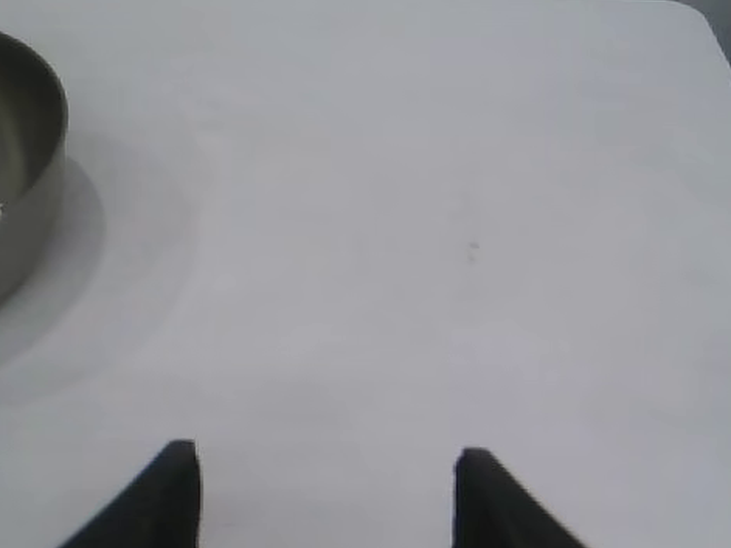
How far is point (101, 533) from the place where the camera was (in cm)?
8.9

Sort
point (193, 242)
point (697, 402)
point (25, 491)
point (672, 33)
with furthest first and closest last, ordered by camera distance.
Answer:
1. point (672, 33)
2. point (193, 242)
3. point (697, 402)
4. point (25, 491)

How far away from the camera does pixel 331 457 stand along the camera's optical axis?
0.37m

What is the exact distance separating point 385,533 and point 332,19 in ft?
1.38

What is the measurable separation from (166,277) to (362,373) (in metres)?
0.13

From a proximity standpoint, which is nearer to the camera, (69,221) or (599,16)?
(69,221)

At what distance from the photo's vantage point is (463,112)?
551 mm

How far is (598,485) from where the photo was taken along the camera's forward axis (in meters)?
0.37

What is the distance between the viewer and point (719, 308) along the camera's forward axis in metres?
0.44

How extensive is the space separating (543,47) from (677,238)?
0.670ft

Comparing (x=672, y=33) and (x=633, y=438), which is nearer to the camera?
(x=633, y=438)

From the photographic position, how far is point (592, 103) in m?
0.56

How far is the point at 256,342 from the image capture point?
415mm

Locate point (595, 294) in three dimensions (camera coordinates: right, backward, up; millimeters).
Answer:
(127, -447, -11)

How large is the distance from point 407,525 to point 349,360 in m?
0.09

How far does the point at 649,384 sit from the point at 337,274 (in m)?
0.17

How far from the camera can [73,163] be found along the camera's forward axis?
1.642 feet

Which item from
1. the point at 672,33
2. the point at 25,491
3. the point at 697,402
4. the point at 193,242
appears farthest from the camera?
the point at 672,33

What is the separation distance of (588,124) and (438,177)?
0.12m

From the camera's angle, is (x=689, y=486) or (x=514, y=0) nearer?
(x=689, y=486)

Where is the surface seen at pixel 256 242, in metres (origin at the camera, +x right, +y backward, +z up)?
(-0.063, -0.462, 0.018)

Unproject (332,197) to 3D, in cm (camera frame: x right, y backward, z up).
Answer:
(-2.0, -48.9, 4.7)

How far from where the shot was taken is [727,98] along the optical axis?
57.3cm
